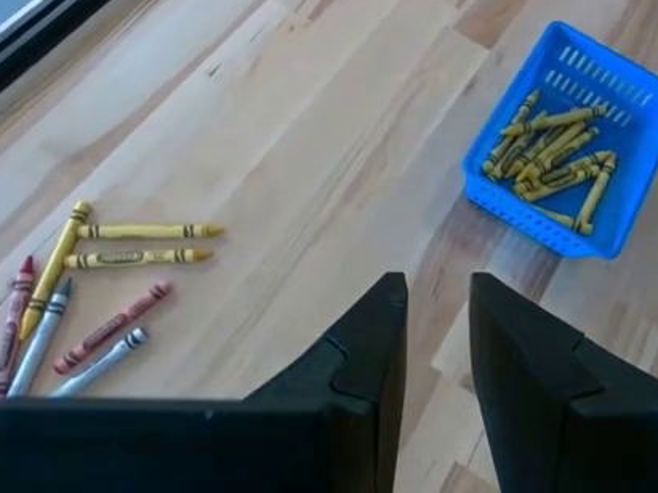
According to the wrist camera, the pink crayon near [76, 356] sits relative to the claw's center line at five inches down.
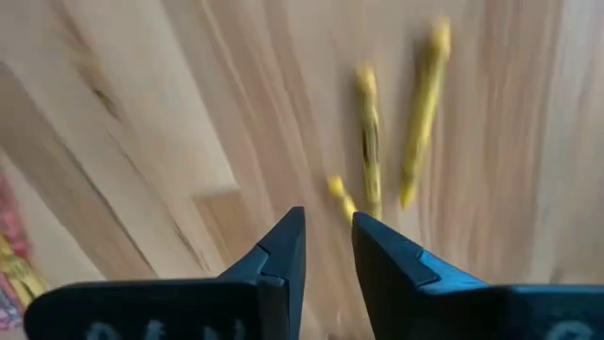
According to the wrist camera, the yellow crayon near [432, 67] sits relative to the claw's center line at two inches up.
